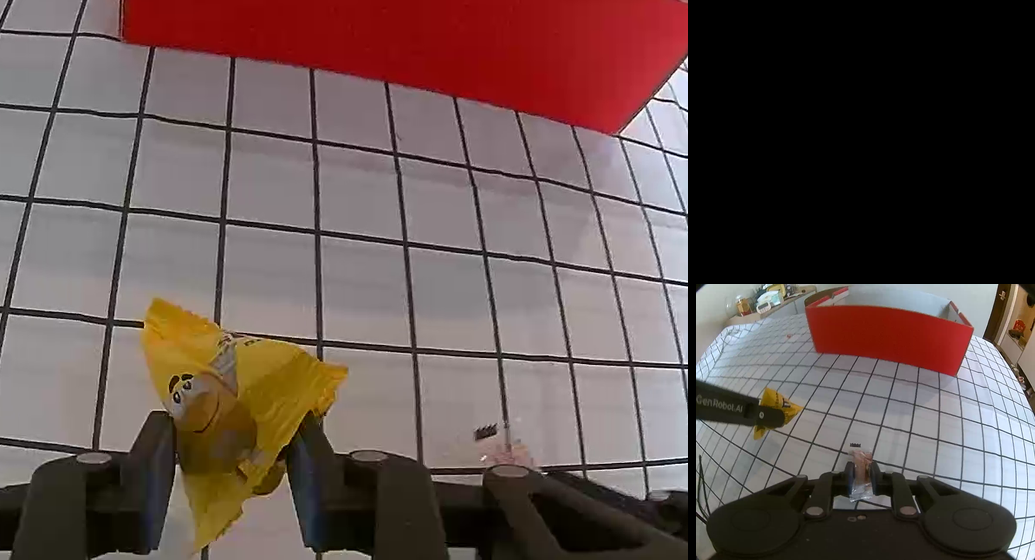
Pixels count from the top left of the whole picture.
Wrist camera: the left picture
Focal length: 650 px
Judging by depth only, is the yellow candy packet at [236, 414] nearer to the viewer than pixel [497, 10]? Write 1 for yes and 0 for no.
1
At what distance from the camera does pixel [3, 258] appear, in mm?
Depth: 212 mm.
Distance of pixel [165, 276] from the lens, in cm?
23 cm.
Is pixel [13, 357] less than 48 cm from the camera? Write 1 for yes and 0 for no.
1
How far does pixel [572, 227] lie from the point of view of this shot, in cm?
I'd estimate 31 cm.
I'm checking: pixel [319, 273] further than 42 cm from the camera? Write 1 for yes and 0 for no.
0
